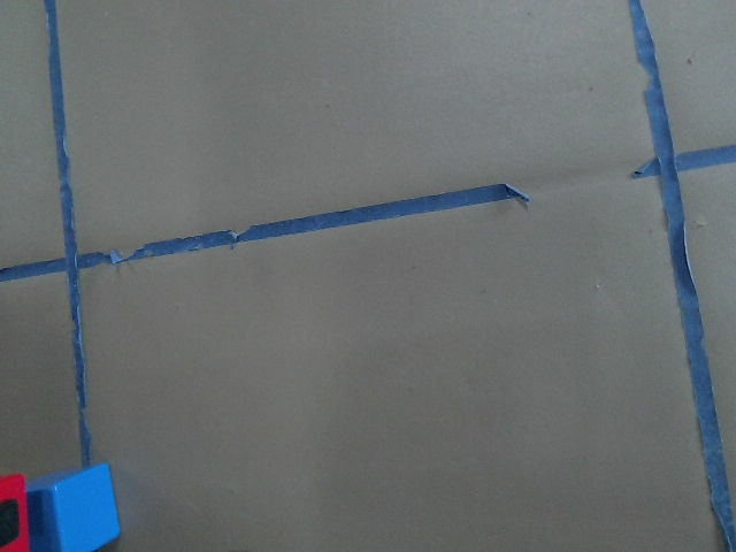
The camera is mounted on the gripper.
Query: Estimate depth: the surface at column 396, row 113.
Result: It's roughly 33.9 cm from the lens.
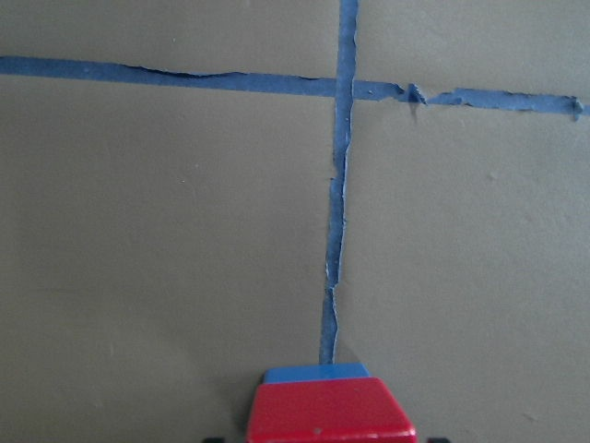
Query: Estimate depth: the surface at column 364, row 300.
Result: It's roughly 22.2 cm from the lens.
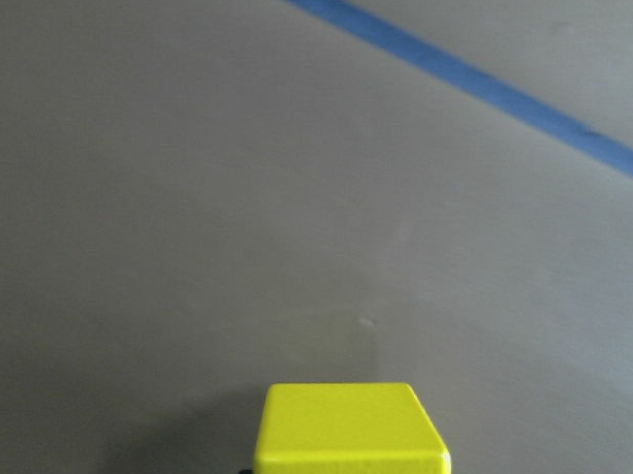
Query: Estimate depth: the surface at column 263, row 163.
Result: It's roughly 17.2 cm from the lens.
